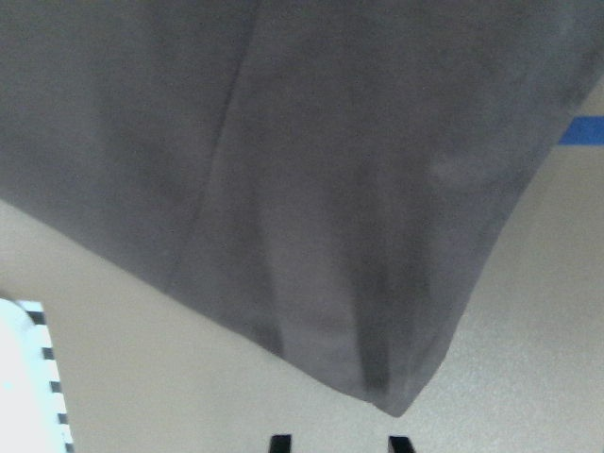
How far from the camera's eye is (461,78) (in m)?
0.15

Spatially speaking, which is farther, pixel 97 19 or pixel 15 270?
pixel 15 270

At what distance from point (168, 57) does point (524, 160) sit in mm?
133

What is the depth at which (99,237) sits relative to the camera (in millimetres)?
185

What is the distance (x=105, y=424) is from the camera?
216 mm

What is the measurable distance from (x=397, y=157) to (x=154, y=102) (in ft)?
0.31

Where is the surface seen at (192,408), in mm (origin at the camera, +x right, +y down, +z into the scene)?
(-52, 86, 205)

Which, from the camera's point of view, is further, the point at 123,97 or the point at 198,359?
the point at 198,359

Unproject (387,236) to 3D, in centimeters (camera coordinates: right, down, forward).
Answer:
(3.2, 0.4, 16.7)

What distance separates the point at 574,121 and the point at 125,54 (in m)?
0.16

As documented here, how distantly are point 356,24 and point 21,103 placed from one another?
0.13m

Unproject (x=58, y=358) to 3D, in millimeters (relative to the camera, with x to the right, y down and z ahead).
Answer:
(-116, 63, 207)

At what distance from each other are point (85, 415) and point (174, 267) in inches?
3.89

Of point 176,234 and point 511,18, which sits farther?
point 176,234

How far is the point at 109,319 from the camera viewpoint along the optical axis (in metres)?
0.20

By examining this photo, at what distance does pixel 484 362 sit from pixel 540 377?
23 mm

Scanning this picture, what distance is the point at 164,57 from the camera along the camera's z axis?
0.16 m

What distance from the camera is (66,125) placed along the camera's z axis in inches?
6.82

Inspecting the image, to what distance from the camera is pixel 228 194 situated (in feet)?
0.57

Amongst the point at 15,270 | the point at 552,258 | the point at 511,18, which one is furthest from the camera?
the point at 15,270

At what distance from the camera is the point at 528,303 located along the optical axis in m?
0.17

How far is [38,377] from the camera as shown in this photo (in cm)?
21.0

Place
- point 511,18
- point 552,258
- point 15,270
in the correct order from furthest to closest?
point 15,270, point 552,258, point 511,18
